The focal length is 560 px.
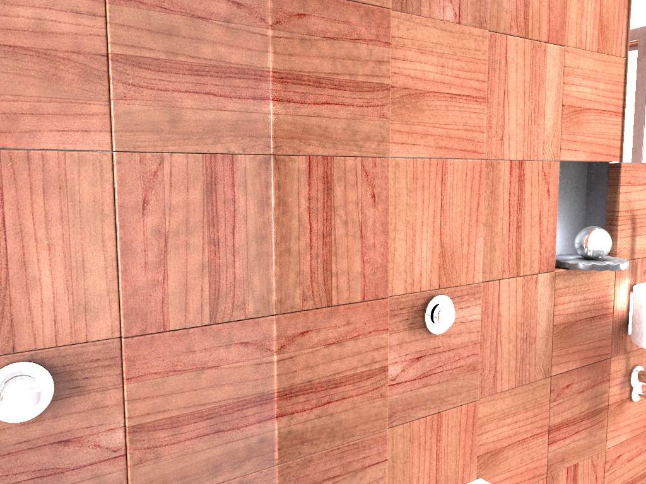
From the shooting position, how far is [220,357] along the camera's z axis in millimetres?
1064

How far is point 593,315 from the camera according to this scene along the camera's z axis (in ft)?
1.80

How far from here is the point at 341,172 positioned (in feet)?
2.93

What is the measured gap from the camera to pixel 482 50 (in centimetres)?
64

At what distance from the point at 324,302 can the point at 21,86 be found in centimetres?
58

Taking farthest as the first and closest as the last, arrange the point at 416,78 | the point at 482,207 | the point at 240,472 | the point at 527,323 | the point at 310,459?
1. the point at 240,472
2. the point at 310,459
3. the point at 416,78
4. the point at 482,207
5. the point at 527,323

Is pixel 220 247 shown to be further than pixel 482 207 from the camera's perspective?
Yes

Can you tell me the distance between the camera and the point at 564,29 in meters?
0.55

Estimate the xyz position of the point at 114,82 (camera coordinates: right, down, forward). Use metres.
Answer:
(-0.34, -0.26, 0.92)

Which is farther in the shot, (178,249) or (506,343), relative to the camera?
(178,249)

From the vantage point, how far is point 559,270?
0.58 m

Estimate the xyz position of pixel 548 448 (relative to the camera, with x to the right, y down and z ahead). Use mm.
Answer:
(243, 222, 602)

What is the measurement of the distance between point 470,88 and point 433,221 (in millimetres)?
171

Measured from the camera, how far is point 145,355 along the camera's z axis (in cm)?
99

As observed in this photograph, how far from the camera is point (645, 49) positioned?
0.49m

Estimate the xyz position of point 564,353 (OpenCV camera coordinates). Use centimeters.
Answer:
(25, 11, 58)

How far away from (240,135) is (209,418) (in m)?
0.54

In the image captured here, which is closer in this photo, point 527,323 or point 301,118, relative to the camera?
point 527,323

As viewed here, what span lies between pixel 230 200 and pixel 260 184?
7 centimetres

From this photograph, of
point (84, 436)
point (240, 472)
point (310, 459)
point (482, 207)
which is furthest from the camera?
point (240, 472)

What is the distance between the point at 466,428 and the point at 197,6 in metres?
0.81

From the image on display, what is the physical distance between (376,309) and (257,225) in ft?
1.13

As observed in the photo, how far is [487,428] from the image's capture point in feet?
2.20
